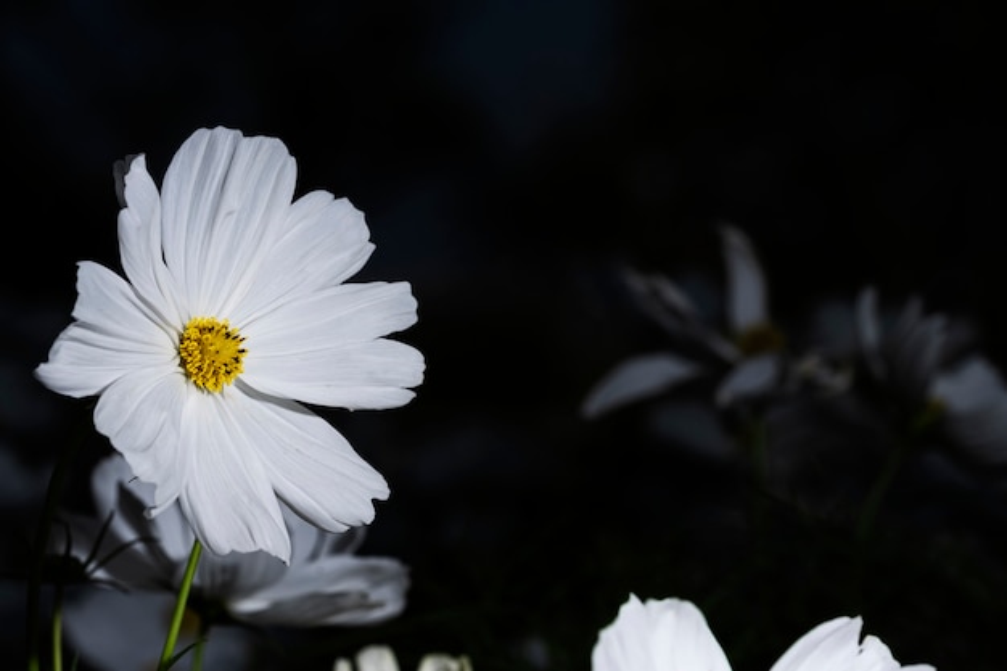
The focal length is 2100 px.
Looking at the white petal near (224, 214), how wide is it?
=> approx. 2.0 centimetres
Does the white cosmos flower near (237, 343) fit in 20 centimetres of space side to side? Return a boolean.
=> true
How much does the blurred petal near (328, 594) measure along its longest side?
=> approx. 3.5 centimetres
Let's figure out how wide the flower disc florets near (211, 353) is.
=> approx. 1.3 centimetres
Depth of the white petal near (224, 214) from the viewer?
=> approx. 35.3 centimetres
